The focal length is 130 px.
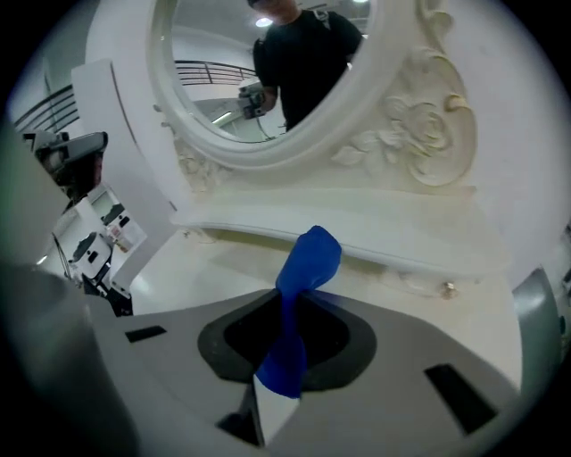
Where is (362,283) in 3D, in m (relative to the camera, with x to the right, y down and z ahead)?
(0.115, 0.089, 0.183)

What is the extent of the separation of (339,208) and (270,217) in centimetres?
10.4

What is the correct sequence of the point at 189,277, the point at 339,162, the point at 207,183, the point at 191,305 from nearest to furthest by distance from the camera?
1. the point at 339,162
2. the point at 191,305
3. the point at 189,277
4. the point at 207,183

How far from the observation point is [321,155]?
191 mm

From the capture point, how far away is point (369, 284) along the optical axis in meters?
0.178

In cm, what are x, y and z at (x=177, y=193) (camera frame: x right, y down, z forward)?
(-57.0, -16.8, 57.5)

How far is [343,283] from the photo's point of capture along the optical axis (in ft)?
0.636

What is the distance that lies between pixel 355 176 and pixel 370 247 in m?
0.127

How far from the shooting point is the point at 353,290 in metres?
0.180

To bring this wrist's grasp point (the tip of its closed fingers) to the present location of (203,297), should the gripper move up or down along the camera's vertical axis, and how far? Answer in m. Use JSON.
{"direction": "down", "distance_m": 0.095}

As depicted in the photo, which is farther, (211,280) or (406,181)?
(211,280)

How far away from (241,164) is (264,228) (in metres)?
0.152

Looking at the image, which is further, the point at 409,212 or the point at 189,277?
the point at 189,277

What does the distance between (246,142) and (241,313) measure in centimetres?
28.0

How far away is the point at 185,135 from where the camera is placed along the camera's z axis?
241 mm

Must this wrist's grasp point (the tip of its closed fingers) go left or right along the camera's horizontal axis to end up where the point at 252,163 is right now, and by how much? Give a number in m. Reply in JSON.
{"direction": "left", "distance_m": 0.062}

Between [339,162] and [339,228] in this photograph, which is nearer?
[339,228]

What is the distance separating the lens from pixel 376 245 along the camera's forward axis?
0.124 m

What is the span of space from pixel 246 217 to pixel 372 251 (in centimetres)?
19.3

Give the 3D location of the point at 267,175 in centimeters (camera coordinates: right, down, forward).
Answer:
(-4.3, -10.3, 26.4)

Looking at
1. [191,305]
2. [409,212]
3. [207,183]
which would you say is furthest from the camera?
[207,183]

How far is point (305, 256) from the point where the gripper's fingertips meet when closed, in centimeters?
3.5

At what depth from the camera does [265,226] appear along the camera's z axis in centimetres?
19.4

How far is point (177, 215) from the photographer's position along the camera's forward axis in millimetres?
355

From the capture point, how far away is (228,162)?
0.257 m

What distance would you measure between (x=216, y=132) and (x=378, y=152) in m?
0.327

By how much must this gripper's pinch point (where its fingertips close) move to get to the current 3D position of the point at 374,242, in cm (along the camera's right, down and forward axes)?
(9.8, -3.5, 2.1)
